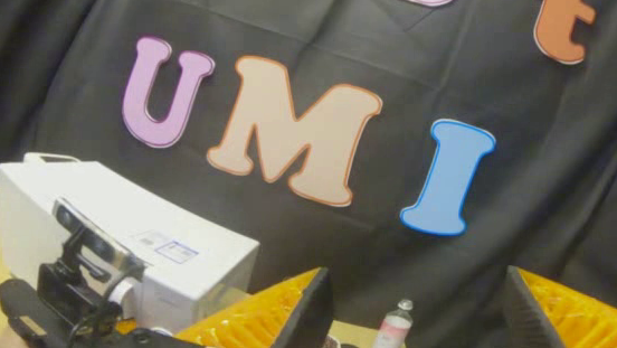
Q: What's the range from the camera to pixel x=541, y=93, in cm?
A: 73.0 cm
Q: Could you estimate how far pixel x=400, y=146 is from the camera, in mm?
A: 808 mm
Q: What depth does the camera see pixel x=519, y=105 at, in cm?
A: 74.3 cm
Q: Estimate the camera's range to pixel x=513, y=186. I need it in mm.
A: 774 mm
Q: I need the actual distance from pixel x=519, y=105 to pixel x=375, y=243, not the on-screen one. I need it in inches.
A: 20.6 in
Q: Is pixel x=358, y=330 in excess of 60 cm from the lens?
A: Yes
